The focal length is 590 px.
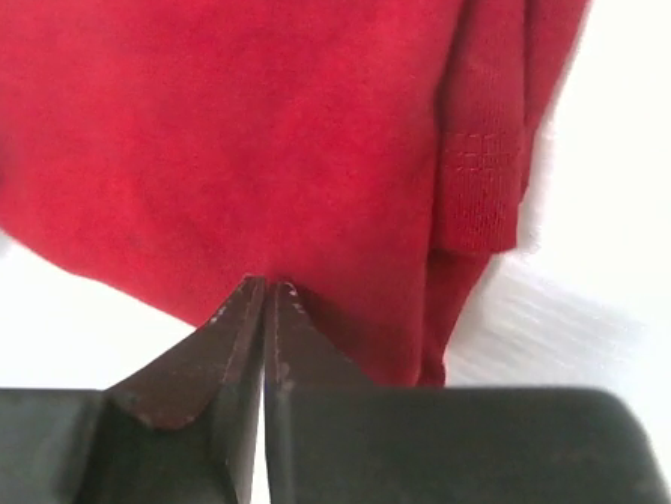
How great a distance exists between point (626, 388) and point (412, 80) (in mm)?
86

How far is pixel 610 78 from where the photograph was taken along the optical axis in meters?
0.121

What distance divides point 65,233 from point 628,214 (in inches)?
7.05

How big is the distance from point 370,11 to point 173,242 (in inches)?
3.62

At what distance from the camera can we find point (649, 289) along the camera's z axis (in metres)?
0.131

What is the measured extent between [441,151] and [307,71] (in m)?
0.036

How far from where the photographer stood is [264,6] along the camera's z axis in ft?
0.446

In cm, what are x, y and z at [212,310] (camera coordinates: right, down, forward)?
(-3.8, 1.8, 18.1)

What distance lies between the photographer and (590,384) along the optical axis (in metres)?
0.144

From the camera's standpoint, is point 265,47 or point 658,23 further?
point 265,47

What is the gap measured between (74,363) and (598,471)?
0.887 ft

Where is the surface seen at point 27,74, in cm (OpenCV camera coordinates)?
(-10.7, -6.2, 19.4)

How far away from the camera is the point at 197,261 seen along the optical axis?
0.173m

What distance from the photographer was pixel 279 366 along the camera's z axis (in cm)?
9.1

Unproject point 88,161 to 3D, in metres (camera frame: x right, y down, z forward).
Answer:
(-0.082, -0.030, 0.189)

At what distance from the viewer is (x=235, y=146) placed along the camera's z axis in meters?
0.153

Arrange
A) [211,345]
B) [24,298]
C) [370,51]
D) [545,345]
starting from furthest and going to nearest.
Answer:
[24,298]
[545,345]
[370,51]
[211,345]

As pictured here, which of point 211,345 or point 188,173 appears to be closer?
point 211,345

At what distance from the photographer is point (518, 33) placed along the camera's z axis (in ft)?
0.378

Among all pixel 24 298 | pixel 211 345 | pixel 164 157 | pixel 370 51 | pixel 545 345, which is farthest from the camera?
pixel 24 298

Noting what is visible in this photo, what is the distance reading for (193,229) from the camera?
17.0 cm

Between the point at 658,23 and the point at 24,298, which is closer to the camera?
the point at 658,23

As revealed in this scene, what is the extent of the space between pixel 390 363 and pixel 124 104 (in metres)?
0.108
